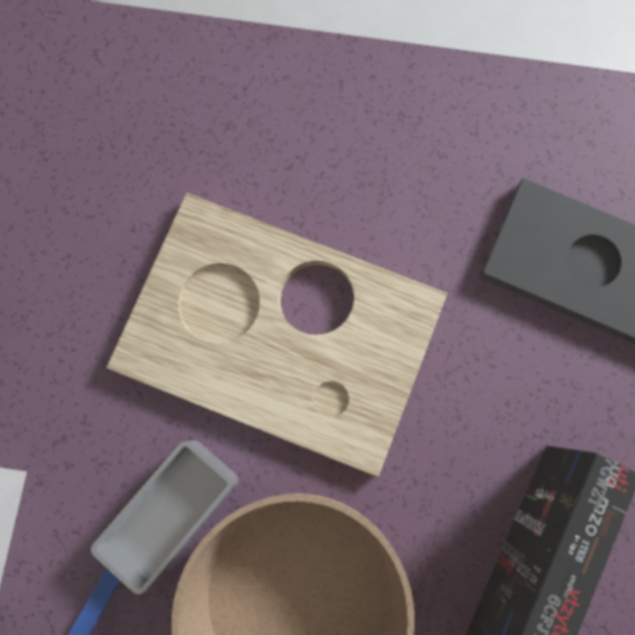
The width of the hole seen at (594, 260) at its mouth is 4cm.
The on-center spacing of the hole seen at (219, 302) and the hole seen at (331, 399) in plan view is 10cm.
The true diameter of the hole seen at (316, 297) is 5cm.
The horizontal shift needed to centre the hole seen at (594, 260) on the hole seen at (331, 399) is 20cm.
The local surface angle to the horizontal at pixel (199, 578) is 82 degrees.
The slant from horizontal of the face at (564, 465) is 90 degrees.
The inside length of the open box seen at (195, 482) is 8cm.
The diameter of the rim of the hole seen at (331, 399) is 2cm.
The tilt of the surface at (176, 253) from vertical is 90 degrees.
